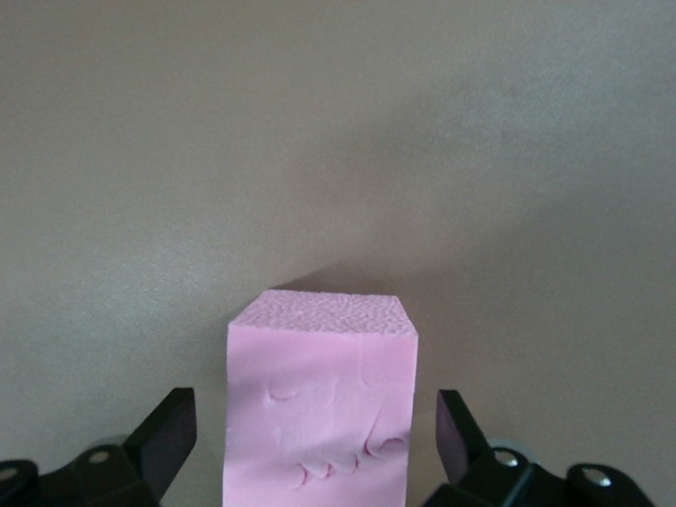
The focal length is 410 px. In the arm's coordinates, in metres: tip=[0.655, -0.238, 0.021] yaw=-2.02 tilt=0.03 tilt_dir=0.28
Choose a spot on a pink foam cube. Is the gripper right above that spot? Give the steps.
Pink foam cube: at (320, 407)
Going straight down, the gripper lands at: (315, 412)
Offset right in the picture ≈ 0.005 m
Offset up in the picture ≈ 0.017 m
Picture right, in the arm's axes = (cos(yaw), sin(yaw)) = (cos(-2.02), sin(-2.02)) = (-0.434, -0.901)
Picture up, in the arm's axes = (-sin(yaw), cos(yaw)) = (0.901, -0.434)
Move = offset right × picture right + offset up × picture up = 0.005 × (-0.434, -0.901) + 0.017 × (0.901, -0.434) = (0.013, -0.012) m
Target = tip + move = (0.655, -0.238) + (0.013, -0.012) = (0.668, -0.250) m
Distance to move = √(0.013² + (-0.012)²) = 0.018 m
Lined up (within 0.02 m)? 0.018 < 0.02, so yes
